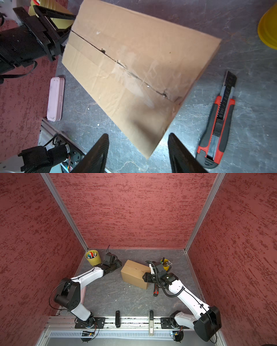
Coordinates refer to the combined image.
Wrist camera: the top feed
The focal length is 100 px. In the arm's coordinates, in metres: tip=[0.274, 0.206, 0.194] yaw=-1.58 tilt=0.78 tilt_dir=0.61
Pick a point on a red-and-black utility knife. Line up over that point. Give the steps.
Red-and-black utility knife: pixel (220, 120)
Spot straight below the gripper: (143, 134)
Error right in the picture: about 0.096 m
Error up in the picture: about -0.003 m
Picture right, in the arm's axes = (cos(yaw), sin(yaw)) = (cos(-1.58), sin(-1.58)) = (-0.009, -1.000)
Picture up, in the arm's axes = (-sin(yaw), cos(yaw)) = (1.000, -0.009)
Move = error right * picture right + error up * picture up = 0.096 * (-0.009, -1.000) + (-0.003) * (1.000, -0.009) = (-0.004, -0.096) m
Goal = tip + move = (0.274, 0.206) + (-0.004, -0.096) = (0.270, 0.110) m
Length of the move = sqrt((-0.004)^2 + (-0.096)^2) = 0.096 m
Already lined up (within 0.02 m)? 0.096 >= 0.02, so no
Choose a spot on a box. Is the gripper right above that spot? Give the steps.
Box: pixel (135, 67)
Spot straight below the gripper: (143, 134)
Error right in the picture: about -0.007 m
Error up in the picture: about 0.071 m
Picture right, in the arm's axes = (cos(yaw), sin(yaw)) = (cos(-1.58), sin(-1.58)) = (-0.009, -1.000)
Picture up, in the arm's axes = (-sin(yaw), cos(yaw)) = (1.000, -0.009)
Move = error right * picture right + error up * picture up = -0.007 * (-0.009, -1.000) + 0.071 * (1.000, -0.009) = (0.071, 0.006) m
Goal = tip + move = (0.274, 0.206) + (0.071, 0.006) = (0.345, 0.212) m
Length of the move = sqrt(0.071^2 + 0.006^2) = 0.071 m
Lined up (within 0.02 m)? 0.071 >= 0.02, so no
